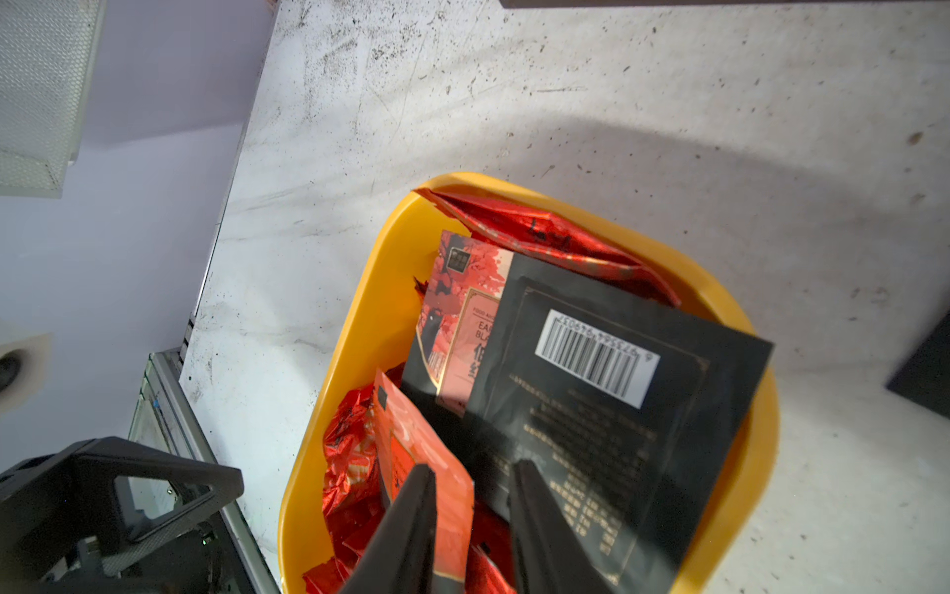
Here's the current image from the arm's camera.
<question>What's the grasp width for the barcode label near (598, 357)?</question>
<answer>~1.6 cm</answer>
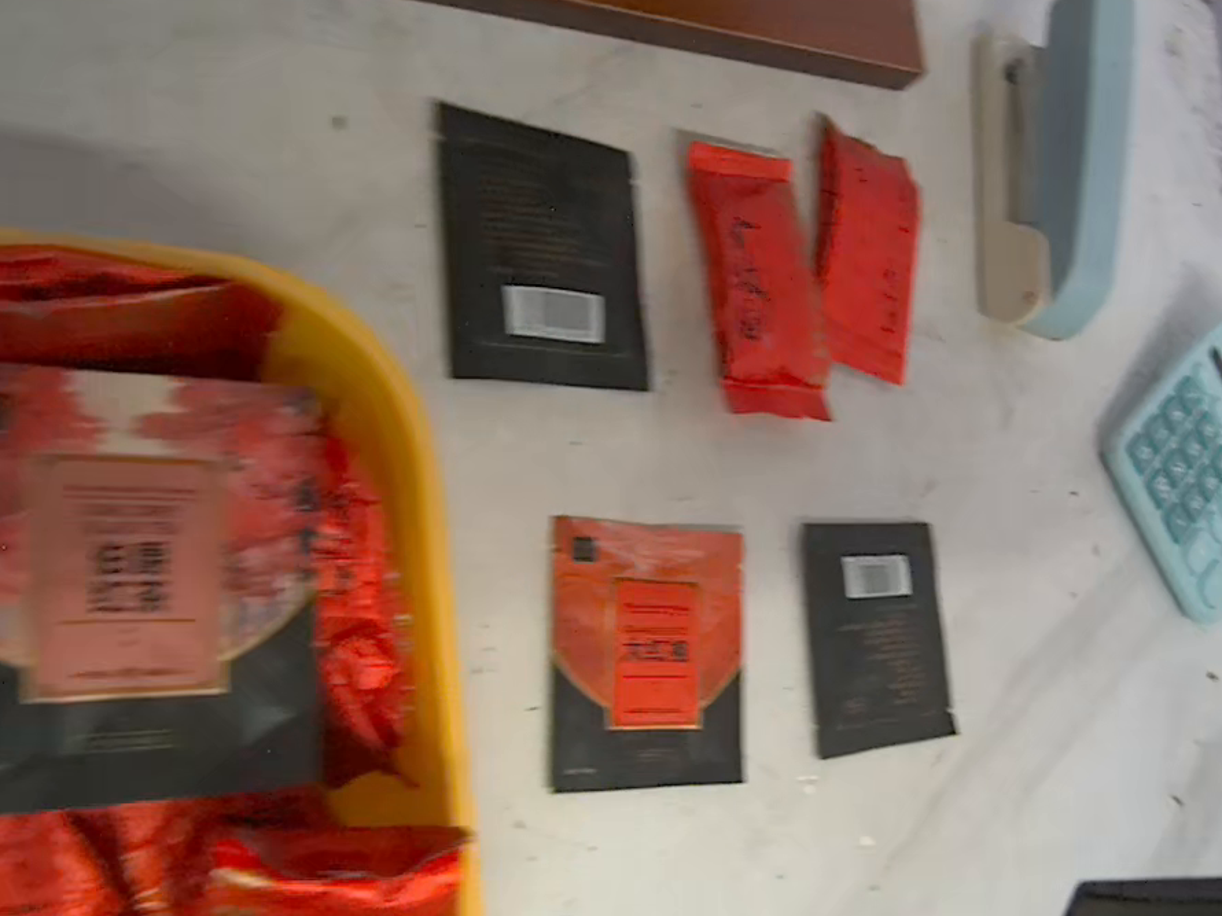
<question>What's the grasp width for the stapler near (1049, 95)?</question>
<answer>~6.8 cm</answer>
